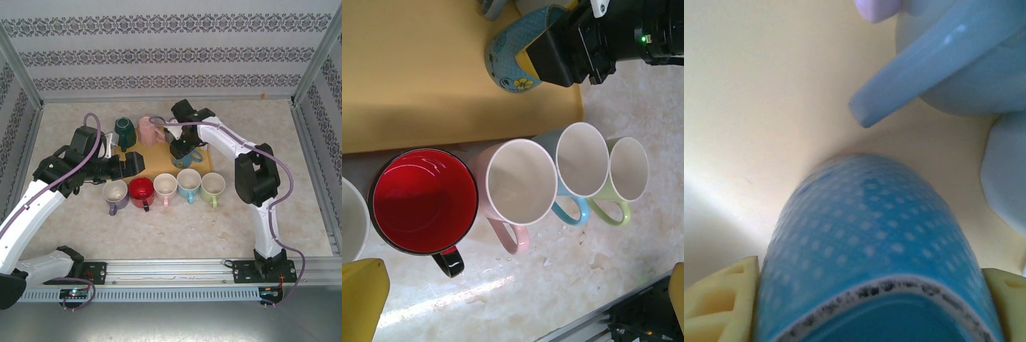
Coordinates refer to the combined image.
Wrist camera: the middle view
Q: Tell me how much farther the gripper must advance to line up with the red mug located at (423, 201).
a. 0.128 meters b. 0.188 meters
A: b
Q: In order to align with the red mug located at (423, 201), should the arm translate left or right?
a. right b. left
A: b
